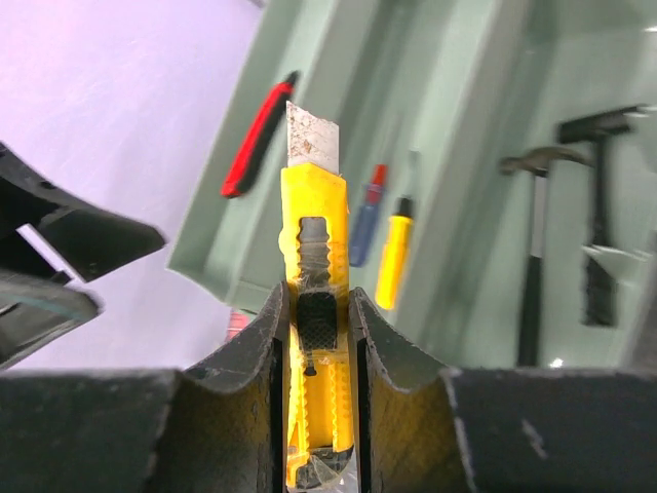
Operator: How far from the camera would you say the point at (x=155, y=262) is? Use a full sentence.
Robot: The point at (x=155, y=262) sits 75.3cm from the camera.
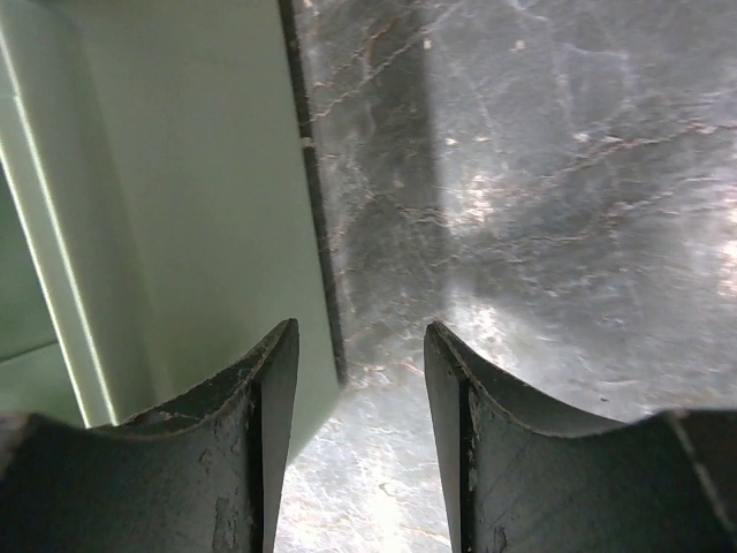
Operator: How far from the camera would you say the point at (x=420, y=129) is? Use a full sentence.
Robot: The point at (x=420, y=129) sits 16.0cm from the camera.
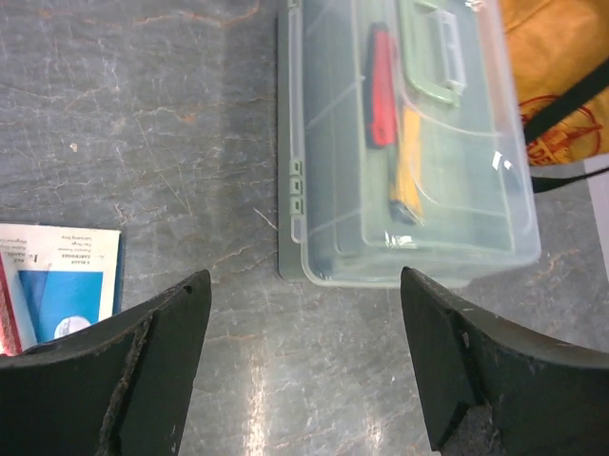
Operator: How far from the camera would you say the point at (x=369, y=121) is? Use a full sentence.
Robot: The point at (x=369, y=121) sits 29.3cm from the camera.
